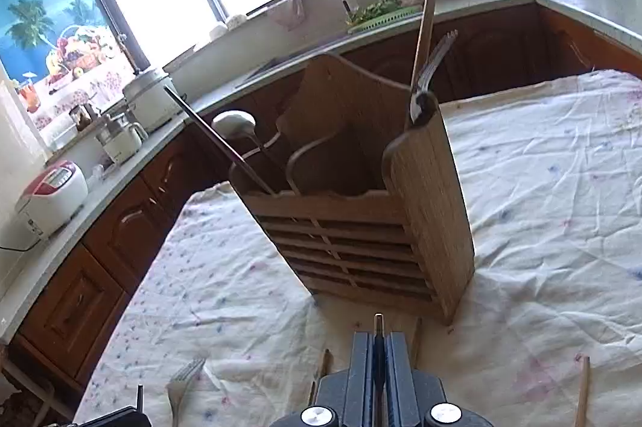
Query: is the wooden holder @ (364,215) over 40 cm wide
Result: no
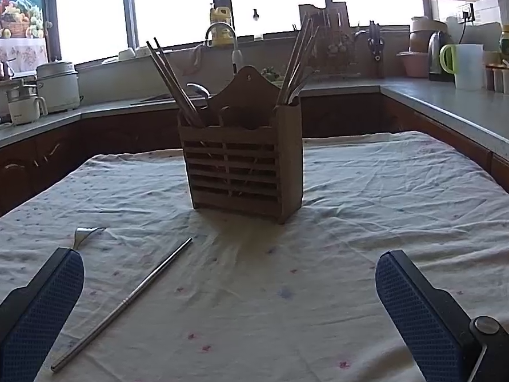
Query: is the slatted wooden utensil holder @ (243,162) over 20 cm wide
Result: no
